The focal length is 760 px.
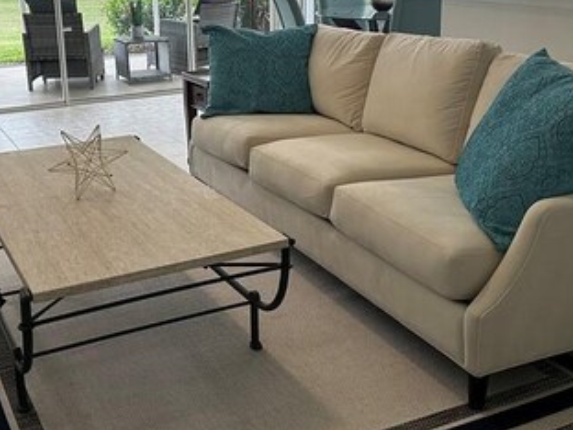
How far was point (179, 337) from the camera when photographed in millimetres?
2705

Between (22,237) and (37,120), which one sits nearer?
(22,237)

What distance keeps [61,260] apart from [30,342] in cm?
24

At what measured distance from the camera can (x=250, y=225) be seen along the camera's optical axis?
2390 millimetres

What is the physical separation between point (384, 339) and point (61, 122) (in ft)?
12.9

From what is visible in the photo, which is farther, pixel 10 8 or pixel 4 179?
pixel 10 8

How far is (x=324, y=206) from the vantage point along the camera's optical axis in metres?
2.81

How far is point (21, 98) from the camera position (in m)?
6.32

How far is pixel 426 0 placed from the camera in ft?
15.2

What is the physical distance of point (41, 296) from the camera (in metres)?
1.95

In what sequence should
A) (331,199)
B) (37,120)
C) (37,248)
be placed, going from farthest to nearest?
(37,120), (331,199), (37,248)

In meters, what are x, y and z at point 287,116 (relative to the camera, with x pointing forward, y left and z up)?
(3.70, 0.00, 0.48)

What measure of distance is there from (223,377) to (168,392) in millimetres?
182

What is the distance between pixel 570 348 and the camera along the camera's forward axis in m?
2.37

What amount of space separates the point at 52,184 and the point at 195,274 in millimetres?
687

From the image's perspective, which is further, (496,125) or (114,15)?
(114,15)

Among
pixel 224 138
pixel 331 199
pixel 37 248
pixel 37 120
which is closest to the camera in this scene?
pixel 37 248

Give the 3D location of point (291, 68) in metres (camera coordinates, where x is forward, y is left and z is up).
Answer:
(3.79, -0.02, 0.74)

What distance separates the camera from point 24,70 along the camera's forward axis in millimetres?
6370

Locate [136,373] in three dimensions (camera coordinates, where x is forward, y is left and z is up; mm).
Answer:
(2485, 480, -501)

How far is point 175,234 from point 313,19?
575cm

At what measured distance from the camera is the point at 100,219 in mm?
2454

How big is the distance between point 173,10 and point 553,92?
17.1 feet
